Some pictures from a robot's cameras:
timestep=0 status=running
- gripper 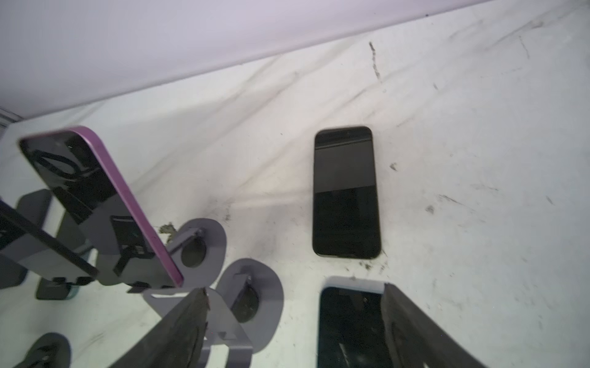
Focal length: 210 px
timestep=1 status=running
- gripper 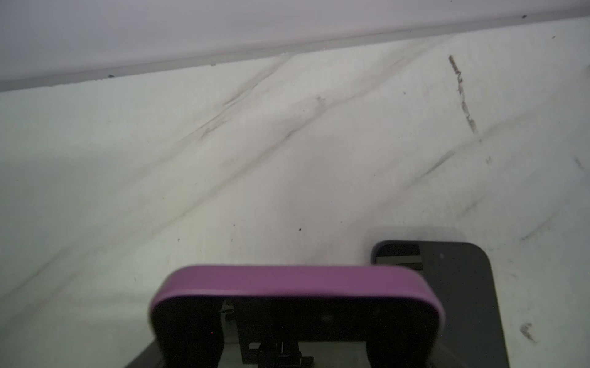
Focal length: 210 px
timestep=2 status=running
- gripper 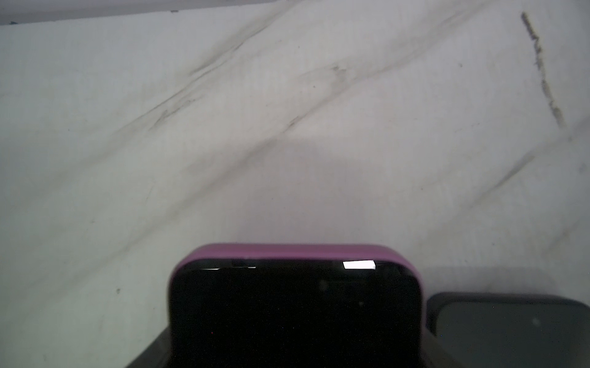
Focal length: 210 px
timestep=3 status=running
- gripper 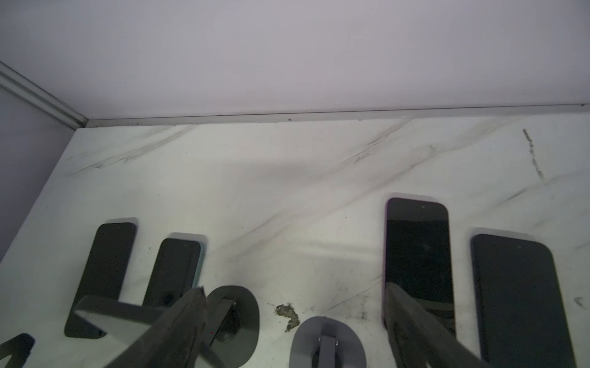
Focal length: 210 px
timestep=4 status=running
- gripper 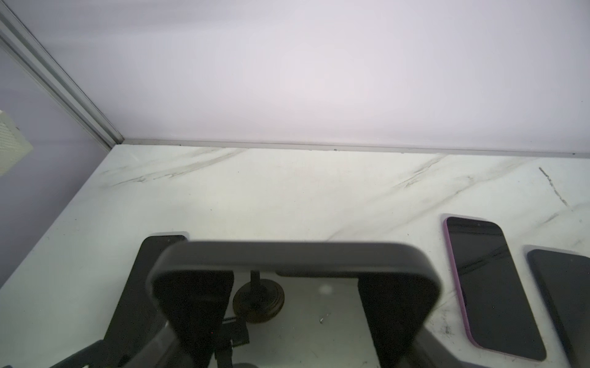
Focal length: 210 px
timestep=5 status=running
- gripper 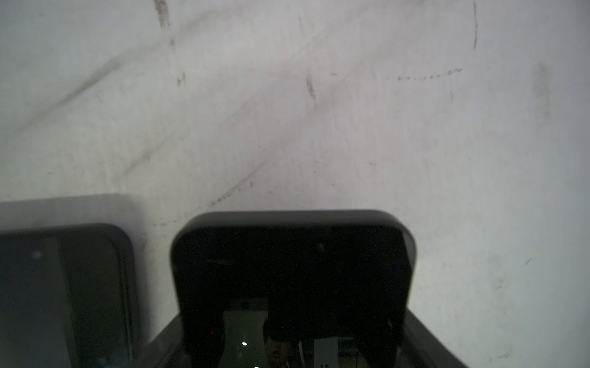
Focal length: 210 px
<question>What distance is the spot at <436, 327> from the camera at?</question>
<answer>125 millimetres.</answer>
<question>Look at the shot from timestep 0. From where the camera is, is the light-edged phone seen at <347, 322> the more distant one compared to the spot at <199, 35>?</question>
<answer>No.</answer>
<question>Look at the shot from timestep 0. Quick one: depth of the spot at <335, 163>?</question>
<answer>253 millimetres.</answer>
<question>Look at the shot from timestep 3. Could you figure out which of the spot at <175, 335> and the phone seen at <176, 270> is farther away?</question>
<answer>The phone seen at <176, 270>.</answer>
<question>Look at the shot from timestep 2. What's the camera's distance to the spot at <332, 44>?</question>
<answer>126 millimetres.</answer>
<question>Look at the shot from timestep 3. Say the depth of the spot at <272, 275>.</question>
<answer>274 millimetres.</answer>
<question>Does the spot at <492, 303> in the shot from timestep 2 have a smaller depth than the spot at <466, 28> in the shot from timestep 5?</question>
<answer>Yes.</answer>
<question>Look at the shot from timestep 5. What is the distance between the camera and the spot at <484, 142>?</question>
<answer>128 millimetres.</answer>
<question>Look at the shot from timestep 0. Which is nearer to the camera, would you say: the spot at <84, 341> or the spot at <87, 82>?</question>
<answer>The spot at <84, 341>.</answer>
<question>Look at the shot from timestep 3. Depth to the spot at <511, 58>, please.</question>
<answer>262 millimetres.</answer>
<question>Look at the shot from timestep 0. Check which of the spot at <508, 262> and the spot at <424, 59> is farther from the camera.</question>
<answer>The spot at <424, 59>.</answer>
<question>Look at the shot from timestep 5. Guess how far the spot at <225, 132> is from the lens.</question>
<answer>98 millimetres.</answer>
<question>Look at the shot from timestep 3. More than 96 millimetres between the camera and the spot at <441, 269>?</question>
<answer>Yes.</answer>
